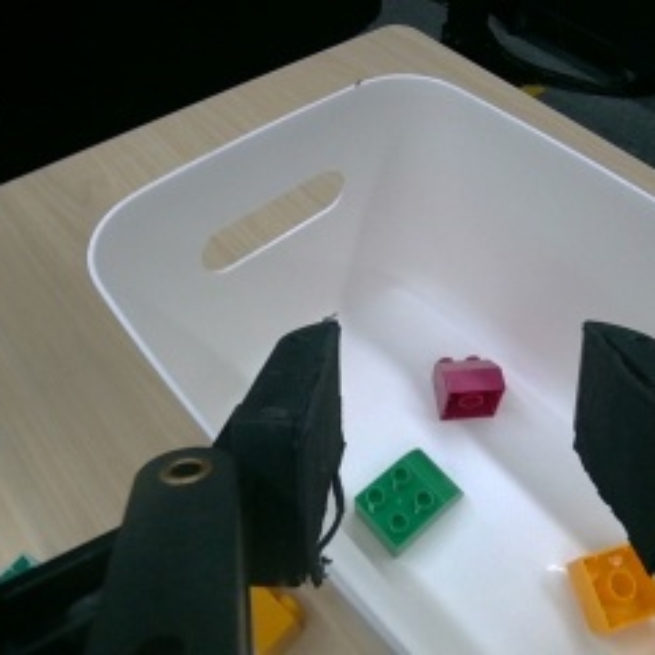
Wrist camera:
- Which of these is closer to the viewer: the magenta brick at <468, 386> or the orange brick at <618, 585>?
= orange brick
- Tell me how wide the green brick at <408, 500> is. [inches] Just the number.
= 1.7
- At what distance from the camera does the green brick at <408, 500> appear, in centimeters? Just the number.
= 28.6
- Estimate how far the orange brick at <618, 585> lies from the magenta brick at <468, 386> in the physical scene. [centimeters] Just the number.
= 11.5
